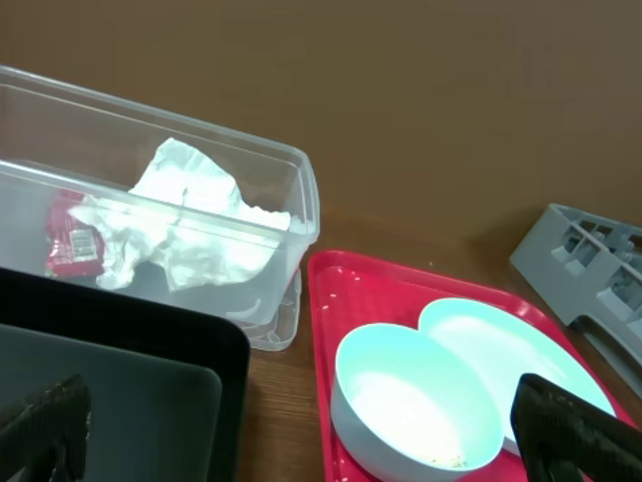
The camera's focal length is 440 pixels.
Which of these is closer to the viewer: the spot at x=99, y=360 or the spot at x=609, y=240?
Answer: The spot at x=99, y=360
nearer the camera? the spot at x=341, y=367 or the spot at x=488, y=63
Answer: The spot at x=341, y=367
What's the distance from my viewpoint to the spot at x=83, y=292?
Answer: 10.9 inches
